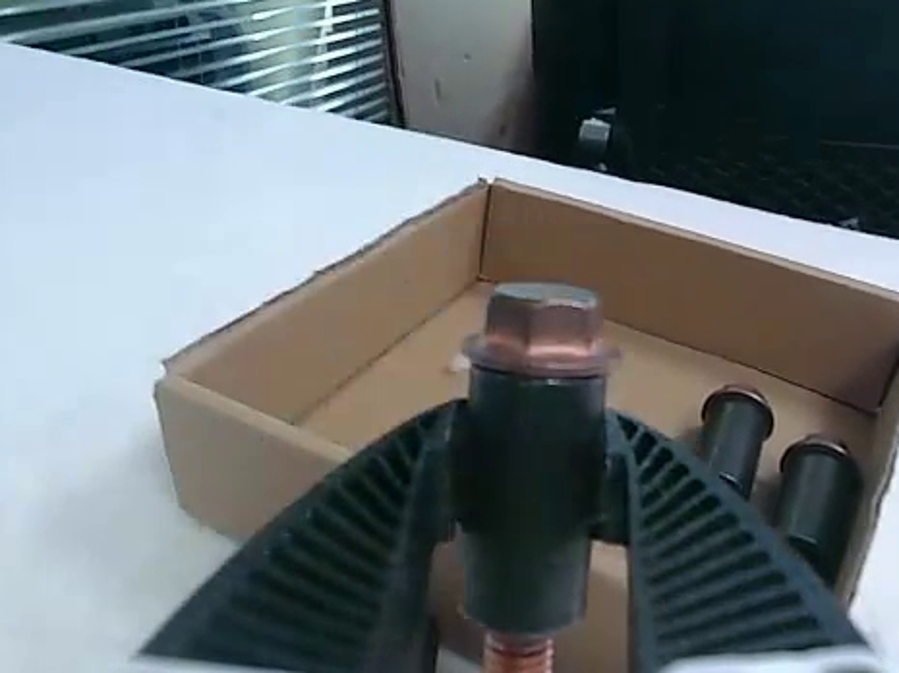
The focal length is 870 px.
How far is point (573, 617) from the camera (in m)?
0.123
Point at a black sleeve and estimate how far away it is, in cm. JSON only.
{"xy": [526, 548], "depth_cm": 11.8}
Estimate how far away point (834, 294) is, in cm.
26.6
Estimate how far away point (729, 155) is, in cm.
72.2
